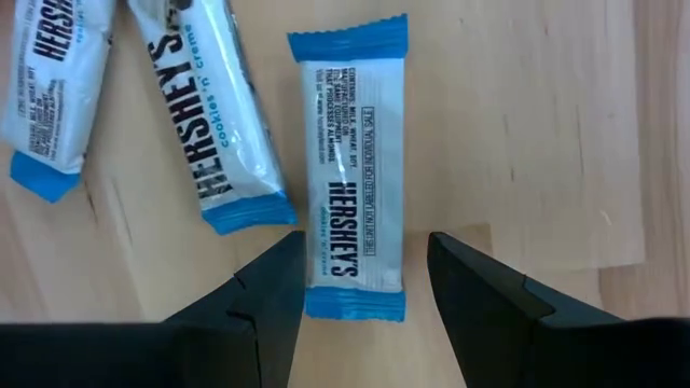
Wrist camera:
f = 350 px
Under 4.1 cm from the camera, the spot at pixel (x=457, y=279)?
no
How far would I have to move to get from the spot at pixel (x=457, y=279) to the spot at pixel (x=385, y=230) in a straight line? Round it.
My estimate is 3 cm.
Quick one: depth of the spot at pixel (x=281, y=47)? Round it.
11 cm or so.
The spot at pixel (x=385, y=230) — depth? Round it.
Somewhere near 11 cm.
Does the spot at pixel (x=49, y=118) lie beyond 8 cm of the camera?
yes
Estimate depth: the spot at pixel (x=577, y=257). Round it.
Close to 11 cm.
